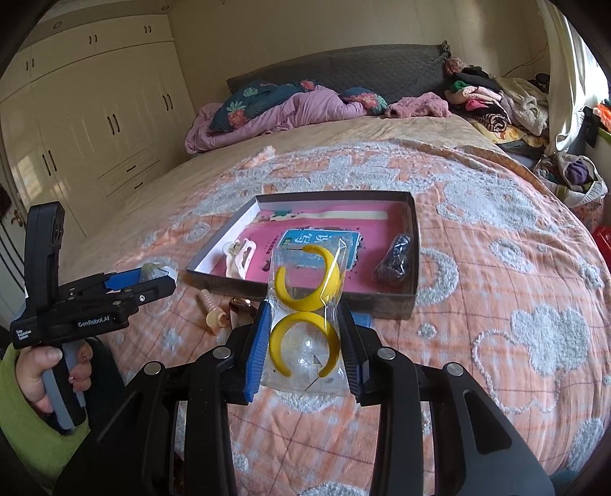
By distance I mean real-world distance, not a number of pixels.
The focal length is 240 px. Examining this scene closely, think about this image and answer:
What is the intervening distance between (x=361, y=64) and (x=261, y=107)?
0.974 meters

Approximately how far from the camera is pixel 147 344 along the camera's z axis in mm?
266

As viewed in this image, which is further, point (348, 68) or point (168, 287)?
point (348, 68)

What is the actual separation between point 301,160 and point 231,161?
47.7cm

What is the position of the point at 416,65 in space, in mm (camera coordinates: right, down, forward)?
(919, -1512, 1296)

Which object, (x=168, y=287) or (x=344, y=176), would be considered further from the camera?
(x=344, y=176)

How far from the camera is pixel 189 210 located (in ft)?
2.032

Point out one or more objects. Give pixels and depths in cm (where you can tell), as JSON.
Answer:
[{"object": "wardrobe", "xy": [96, 114]}, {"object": "box", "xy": [380, 301], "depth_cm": 21.6}, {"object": "brown clip", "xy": [241, 307], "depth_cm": 27.1}]

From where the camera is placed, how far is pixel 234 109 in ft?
4.374

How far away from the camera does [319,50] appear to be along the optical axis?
5.288ft

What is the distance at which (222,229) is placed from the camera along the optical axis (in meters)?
0.387

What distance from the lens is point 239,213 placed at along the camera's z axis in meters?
0.427

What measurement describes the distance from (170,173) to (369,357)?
163.0 cm

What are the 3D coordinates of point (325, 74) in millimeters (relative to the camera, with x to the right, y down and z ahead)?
(191, -1524, 1613)

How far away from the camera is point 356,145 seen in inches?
29.20

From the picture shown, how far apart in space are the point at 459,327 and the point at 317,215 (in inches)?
11.88

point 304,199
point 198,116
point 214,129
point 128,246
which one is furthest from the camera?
point 198,116

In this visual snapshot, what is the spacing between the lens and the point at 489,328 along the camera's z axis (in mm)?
176
